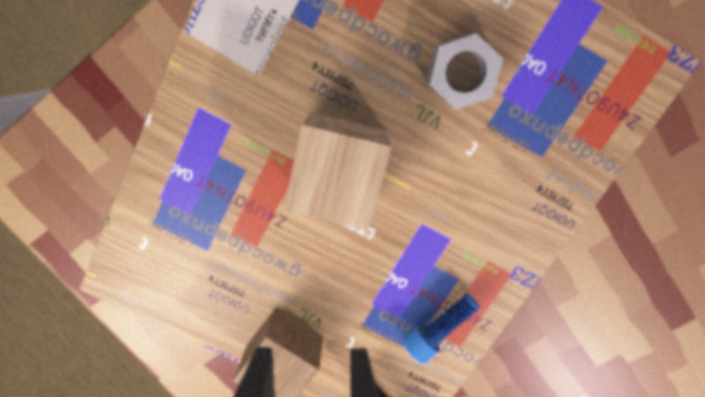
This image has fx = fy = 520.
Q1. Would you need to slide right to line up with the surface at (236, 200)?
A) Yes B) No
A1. B

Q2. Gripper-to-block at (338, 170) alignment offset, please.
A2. 4 millimetres to the right; 17 millimetres up

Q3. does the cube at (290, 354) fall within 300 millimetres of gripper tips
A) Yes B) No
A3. A

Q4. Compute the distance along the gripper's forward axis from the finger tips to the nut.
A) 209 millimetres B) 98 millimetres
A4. A

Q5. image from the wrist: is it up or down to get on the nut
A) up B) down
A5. A

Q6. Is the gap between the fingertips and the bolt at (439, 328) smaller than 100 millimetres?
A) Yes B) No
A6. B

